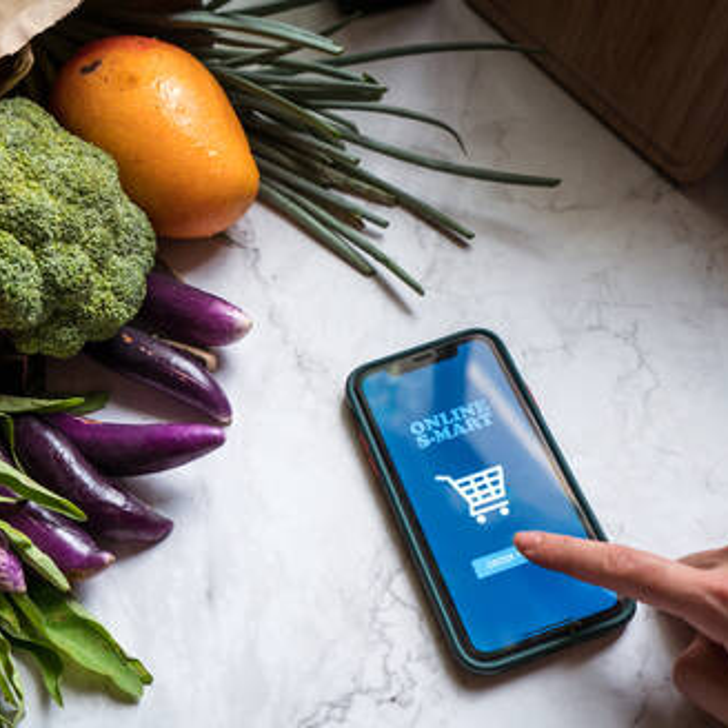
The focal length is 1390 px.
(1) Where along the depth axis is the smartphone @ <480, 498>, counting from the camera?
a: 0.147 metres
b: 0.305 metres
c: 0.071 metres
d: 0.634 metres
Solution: d: 0.634 metres
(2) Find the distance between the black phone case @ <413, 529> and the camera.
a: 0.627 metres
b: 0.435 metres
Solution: a: 0.627 metres
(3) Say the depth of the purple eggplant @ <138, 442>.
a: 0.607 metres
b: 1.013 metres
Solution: a: 0.607 metres
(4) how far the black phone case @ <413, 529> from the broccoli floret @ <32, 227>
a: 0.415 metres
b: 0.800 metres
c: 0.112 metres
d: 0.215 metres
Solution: d: 0.215 metres
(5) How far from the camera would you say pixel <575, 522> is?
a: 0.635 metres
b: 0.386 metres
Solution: a: 0.635 metres
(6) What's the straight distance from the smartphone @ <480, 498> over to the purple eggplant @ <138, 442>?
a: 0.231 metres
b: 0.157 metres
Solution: b: 0.157 metres
